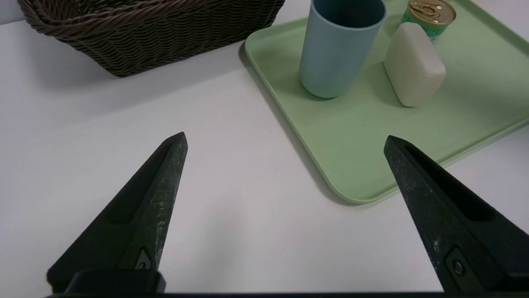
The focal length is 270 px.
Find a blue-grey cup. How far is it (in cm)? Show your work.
Pixel: (325, 50)
Edge pixels: (304, 40), (368, 51)
Apparent size = sqrt((368 - 304)^2 + (51 - 40)^2) = 65 px
Real size ≈ 6.4 cm
Distance from the camera = focal length * real size / apparent size = 270 * 6.4 / 65 = 26.6 cm
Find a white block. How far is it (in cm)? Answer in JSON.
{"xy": [414, 65], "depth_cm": 29.1}
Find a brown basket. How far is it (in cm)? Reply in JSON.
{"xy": [137, 35], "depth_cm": 27.5}
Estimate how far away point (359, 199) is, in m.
0.26
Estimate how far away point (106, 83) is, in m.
0.33
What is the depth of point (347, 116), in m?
0.32
